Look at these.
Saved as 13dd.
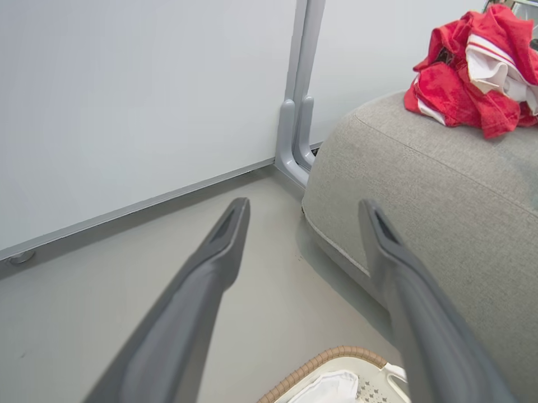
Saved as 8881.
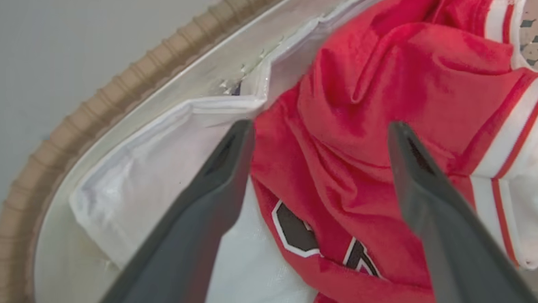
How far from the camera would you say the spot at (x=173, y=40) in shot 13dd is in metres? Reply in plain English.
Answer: Depth: 0.459 m.
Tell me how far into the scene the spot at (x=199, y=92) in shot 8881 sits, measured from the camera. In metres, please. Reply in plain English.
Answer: Somewhere near 0.162 m.
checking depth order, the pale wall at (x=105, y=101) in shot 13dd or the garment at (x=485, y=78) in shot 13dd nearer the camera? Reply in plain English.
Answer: The garment is nearer.
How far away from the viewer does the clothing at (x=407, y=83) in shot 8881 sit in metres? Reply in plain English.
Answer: I'd say 0.149 m.
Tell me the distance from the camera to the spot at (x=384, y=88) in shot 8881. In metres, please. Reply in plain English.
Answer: About 0.148 m from the camera.
